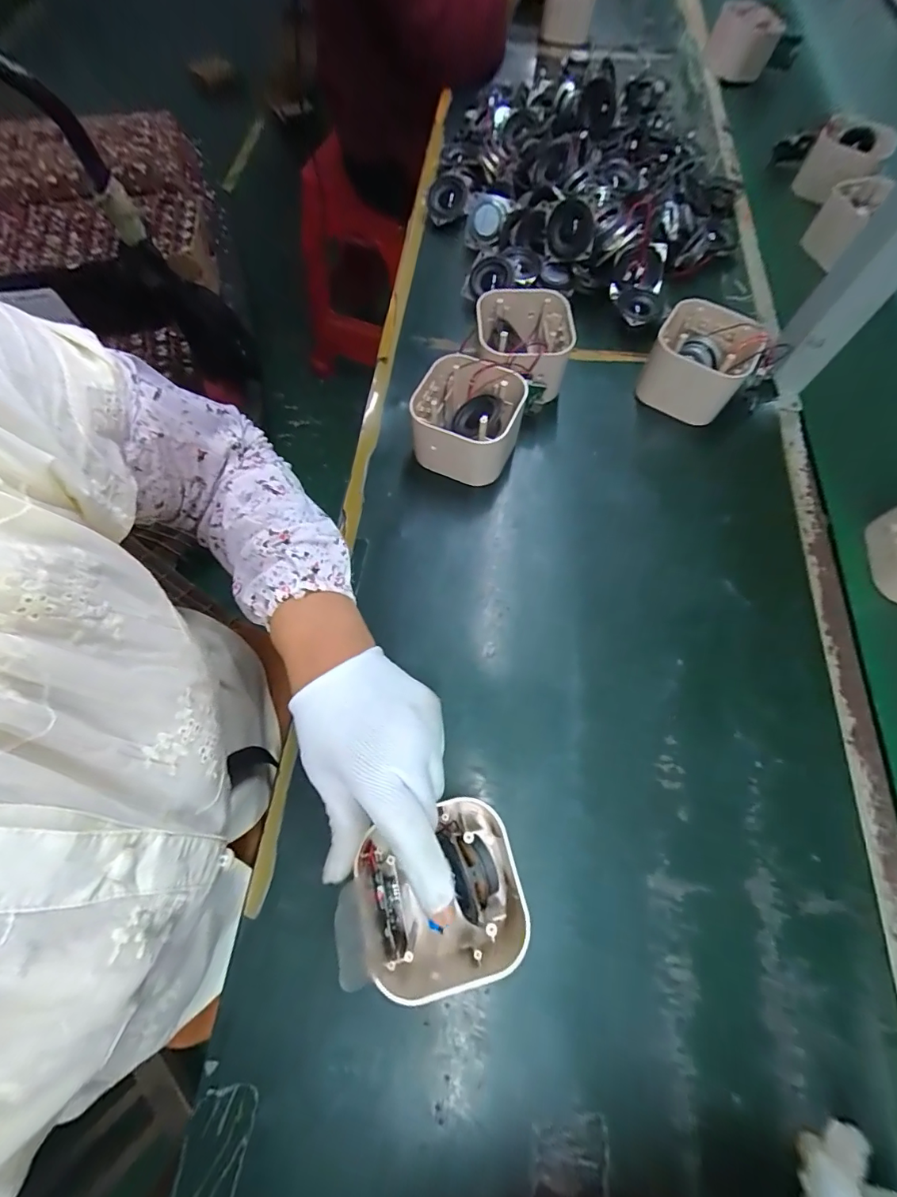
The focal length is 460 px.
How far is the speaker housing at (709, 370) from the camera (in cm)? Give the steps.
Opposite edges: (728, 308), (674, 419)
Real size ≈ 12.1 cm
Size in pixels = √((728 - 674)² + (419 - 308)²) = 123 px
Distance = focal length · real size / size in pixels = 460 · 12.1 / 123 = 45.3 cm
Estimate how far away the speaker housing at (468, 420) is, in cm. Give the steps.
Opposite edges: (483, 360), (445, 477)
Real size ≈ 11.3 cm
Size in pixels = √((483 - 445)² + (477 - 360)²) = 123 px
Distance = focal length · real size / size in pixels = 460 · 11.3 / 123 = 42.3 cm
